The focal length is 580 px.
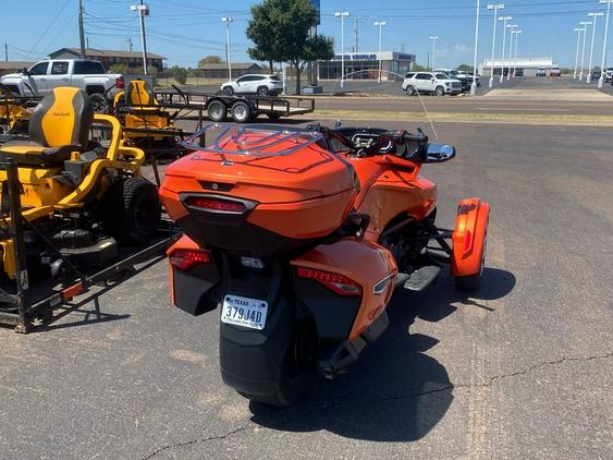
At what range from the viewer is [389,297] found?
10.7 ft

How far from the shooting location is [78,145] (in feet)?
18.7

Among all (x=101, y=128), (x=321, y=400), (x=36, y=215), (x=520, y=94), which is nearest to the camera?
(x=321, y=400)

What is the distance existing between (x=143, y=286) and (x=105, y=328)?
2.93ft

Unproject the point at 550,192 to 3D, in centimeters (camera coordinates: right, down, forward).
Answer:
(384, -59, 899)

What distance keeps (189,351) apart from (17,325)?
4.33 ft

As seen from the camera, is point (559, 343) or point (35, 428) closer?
point (35, 428)

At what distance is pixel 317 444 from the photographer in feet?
9.46

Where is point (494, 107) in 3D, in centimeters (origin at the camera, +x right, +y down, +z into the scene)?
(923, -600, 2809)

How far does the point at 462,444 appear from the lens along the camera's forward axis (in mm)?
2840

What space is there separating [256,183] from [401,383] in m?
1.64

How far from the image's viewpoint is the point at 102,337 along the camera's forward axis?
13.5 ft

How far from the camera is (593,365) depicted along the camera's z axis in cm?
356

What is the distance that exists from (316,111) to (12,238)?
21.3 m

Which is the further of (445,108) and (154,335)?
(445,108)

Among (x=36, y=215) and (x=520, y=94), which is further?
(x=520, y=94)

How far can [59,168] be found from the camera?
5448 millimetres

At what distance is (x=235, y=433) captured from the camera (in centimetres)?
298

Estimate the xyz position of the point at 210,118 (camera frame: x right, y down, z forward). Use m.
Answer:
(-3.50, -4.09, 21.34)

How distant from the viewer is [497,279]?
5189mm

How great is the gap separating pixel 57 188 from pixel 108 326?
171 centimetres

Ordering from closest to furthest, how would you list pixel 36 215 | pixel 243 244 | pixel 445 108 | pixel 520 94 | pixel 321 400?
pixel 243 244 → pixel 321 400 → pixel 36 215 → pixel 445 108 → pixel 520 94

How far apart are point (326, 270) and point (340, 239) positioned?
1.11ft
